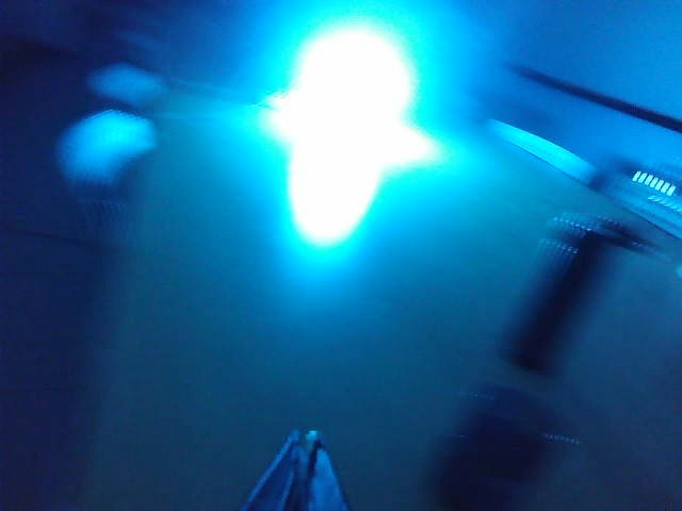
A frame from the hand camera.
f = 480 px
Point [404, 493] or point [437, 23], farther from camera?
point [437, 23]
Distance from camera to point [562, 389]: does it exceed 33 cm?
yes
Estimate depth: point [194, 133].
about 128.3 cm
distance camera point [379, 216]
about 102.2 cm
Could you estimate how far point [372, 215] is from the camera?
about 102.0 cm
